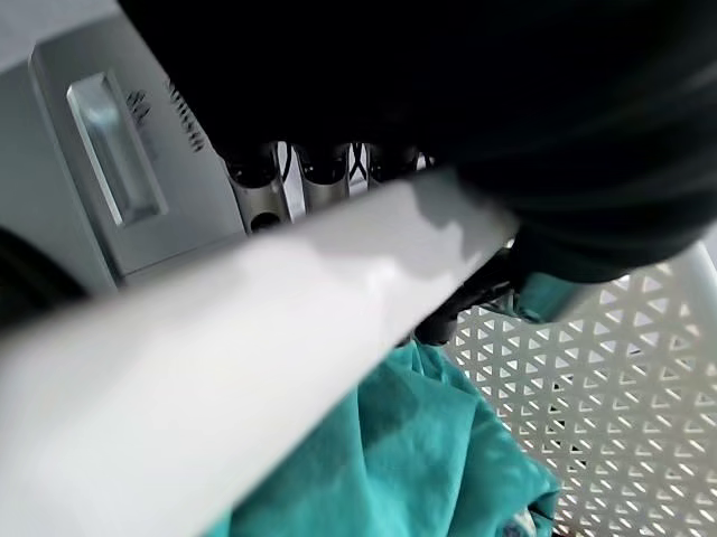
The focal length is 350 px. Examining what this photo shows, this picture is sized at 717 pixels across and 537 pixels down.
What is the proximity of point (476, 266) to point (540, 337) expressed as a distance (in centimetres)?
16.0

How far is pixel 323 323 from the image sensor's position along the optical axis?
6.3 cm

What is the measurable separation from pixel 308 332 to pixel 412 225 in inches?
1.24

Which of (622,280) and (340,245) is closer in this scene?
(340,245)

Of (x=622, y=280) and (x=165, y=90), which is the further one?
(x=165, y=90)

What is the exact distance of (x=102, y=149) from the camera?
0.939 ft

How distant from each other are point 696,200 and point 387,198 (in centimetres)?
5.0

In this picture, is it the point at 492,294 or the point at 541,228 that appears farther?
the point at 492,294

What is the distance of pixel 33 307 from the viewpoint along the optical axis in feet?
0.941

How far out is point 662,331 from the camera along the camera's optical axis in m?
0.172

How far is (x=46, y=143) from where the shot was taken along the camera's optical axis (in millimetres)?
284

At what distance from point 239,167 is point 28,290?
0.309 m

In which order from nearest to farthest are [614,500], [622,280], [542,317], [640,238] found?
[640,238] < [542,317] < [622,280] < [614,500]

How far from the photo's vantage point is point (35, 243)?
0.939 feet

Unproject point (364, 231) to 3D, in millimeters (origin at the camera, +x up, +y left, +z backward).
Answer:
(11, 0, -68)

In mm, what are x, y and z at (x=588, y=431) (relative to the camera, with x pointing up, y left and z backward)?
(-89, -140, -221)

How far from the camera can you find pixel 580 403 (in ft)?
0.712

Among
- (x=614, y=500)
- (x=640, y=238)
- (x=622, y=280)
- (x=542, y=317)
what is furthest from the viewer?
(x=614, y=500)

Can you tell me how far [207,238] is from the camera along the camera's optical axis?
292 mm

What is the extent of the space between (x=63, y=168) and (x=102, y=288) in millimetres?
103

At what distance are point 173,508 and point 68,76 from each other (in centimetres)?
38.5

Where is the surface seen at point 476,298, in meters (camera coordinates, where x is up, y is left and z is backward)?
(-0.003, -0.034, -0.109)

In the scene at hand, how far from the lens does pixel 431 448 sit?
14.0 cm
